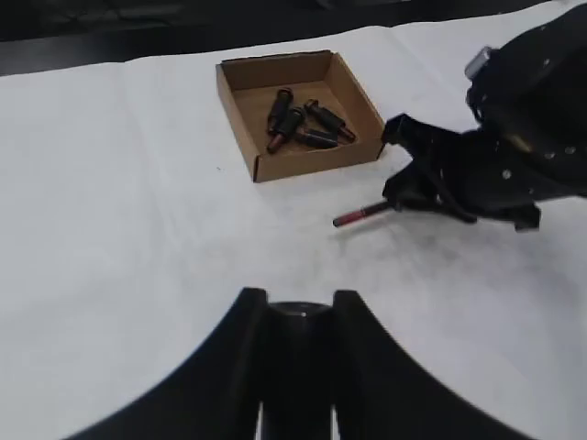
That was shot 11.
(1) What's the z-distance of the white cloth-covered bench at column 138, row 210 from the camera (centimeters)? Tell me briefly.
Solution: About 42.7 centimeters from the camera.
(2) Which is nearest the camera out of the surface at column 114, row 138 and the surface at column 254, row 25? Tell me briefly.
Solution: The surface at column 114, row 138 sits closer.
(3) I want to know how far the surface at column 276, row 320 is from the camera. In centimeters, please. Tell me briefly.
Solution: Close to 10.9 centimeters.
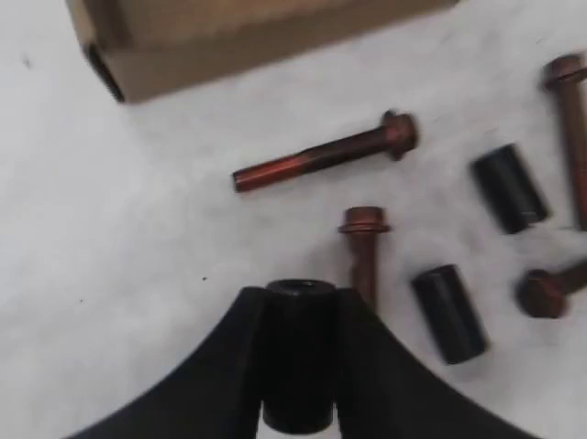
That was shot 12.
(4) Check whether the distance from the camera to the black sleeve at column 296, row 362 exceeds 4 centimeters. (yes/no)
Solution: Yes.
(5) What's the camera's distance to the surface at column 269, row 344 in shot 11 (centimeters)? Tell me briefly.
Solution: 10.8 centimeters from the camera.
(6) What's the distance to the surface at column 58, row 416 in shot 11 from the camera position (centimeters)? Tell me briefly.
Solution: The surface at column 58, row 416 in shot 11 sits about 31.2 centimeters away.
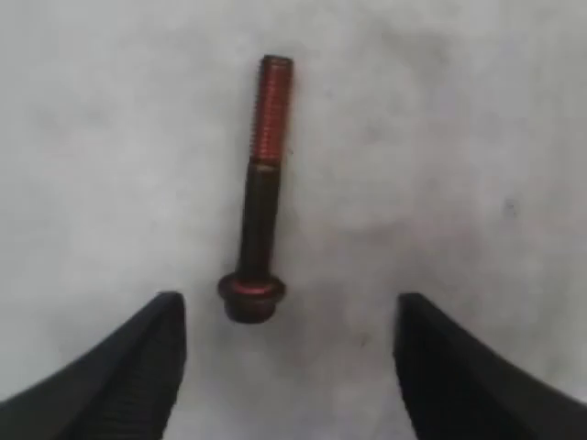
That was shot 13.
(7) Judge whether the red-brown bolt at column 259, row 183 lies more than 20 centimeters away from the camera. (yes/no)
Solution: No.
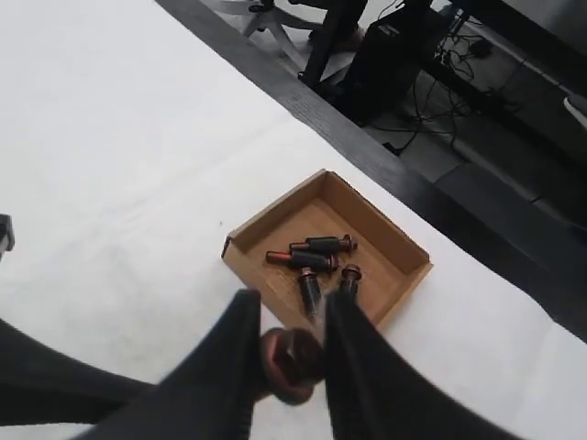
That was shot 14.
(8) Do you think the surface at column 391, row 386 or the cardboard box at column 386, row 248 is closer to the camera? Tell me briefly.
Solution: The surface at column 391, row 386 is closer to the camera.
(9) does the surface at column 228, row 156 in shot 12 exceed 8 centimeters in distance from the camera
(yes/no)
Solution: Yes.
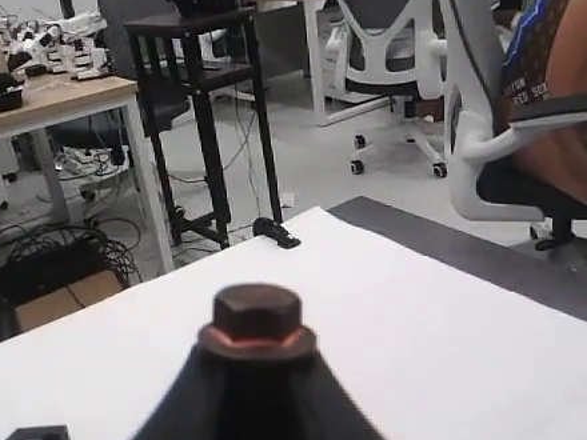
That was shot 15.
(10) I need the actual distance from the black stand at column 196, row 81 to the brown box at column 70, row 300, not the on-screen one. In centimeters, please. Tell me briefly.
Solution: 78.5 centimeters or so.
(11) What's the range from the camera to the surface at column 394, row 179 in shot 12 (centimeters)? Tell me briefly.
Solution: About 19.3 centimeters from the camera.
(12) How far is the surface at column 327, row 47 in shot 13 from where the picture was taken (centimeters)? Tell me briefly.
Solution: It's roughly 12.5 centimeters from the lens.
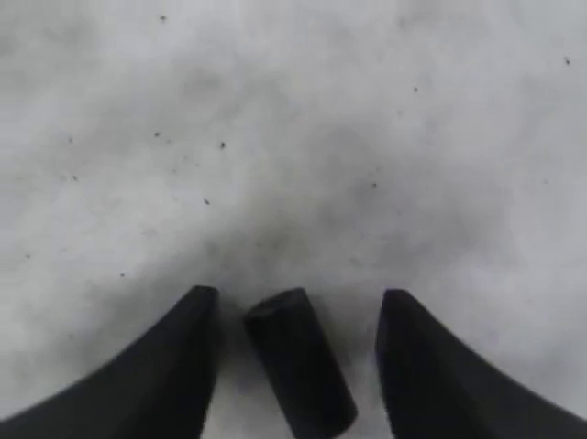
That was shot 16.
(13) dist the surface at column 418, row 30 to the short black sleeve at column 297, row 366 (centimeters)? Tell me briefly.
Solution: Around 10.4 centimeters.
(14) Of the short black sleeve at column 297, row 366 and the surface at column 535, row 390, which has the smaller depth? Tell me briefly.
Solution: The short black sleeve at column 297, row 366.
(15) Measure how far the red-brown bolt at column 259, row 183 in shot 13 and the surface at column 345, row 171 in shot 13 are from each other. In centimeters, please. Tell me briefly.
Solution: Straight line: 2.8 centimeters.
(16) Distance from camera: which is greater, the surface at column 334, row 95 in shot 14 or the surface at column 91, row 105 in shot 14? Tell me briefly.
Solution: I think the surface at column 334, row 95 in shot 14.
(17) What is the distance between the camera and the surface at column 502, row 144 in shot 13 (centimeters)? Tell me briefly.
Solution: It's about 13.8 centimeters away.
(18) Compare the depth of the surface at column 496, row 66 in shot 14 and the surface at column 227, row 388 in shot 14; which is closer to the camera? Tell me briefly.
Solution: The surface at column 227, row 388 in shot 14, by the look of it.
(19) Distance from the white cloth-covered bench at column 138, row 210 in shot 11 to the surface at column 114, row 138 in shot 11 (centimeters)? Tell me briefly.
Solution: Approximately 10.0 centimeters.
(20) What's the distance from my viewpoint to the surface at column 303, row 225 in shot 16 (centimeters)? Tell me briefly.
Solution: Estimated at 13.2 centimeters.
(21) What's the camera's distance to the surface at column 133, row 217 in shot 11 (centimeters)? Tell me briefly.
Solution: Roughly 42.1 centimeters from the viewpoint.
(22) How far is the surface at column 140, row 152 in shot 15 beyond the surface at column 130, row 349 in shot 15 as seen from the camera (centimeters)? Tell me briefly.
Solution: The surface at column 140, row 152 in shot 15 is farther by 124.8 centimeters.
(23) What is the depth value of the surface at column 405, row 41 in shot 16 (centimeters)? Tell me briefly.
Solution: Approximately 13.9 centimeters.
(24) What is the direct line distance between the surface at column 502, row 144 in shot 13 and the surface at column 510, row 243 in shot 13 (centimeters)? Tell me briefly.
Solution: Straight line: 3.4 centimeters.
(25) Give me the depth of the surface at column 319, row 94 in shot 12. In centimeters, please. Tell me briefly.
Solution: It's 19.5 centimeters away.
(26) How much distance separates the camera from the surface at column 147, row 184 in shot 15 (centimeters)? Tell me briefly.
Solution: 189.6 centimeters from the camera.
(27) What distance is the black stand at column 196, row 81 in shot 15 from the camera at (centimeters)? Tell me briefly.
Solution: The depth is 208.1 centimeters.
